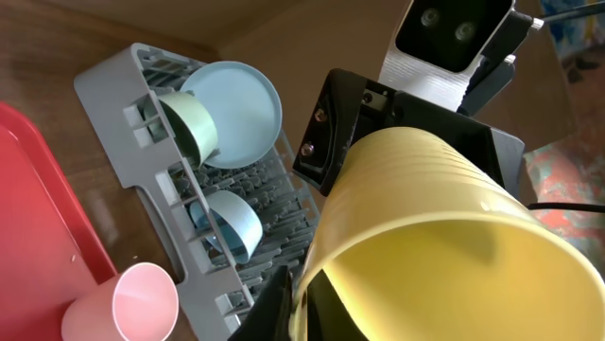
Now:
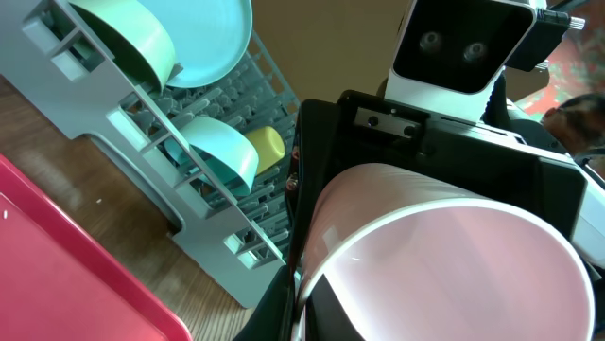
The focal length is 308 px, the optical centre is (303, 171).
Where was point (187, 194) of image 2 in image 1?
[197, 250]
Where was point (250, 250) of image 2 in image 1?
[236, 314]
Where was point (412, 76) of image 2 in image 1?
moved
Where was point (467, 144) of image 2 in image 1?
moved
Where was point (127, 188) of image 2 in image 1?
[150, 235]
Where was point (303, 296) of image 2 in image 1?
on the gripper
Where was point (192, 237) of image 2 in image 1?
[190, 289]
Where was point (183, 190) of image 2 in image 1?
[194, 245]
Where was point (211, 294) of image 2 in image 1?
out of view
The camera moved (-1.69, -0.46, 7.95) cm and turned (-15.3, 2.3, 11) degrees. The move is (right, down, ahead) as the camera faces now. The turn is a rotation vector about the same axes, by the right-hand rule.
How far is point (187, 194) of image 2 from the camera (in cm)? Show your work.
Match in image 1: (197, 250)
Lens distortion: small
Corrected for the turn = (197, 250) rotated by (15.3, -2.3, -11) degrees = (196, 186)
Shift in x = 196 − 187 = 9 px, too small to triangulate
Depth ≈ 34.6 cm
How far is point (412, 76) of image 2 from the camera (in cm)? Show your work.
Match in image 1: it moved, so can't triangulate
Depth ≈ 14.2 cm
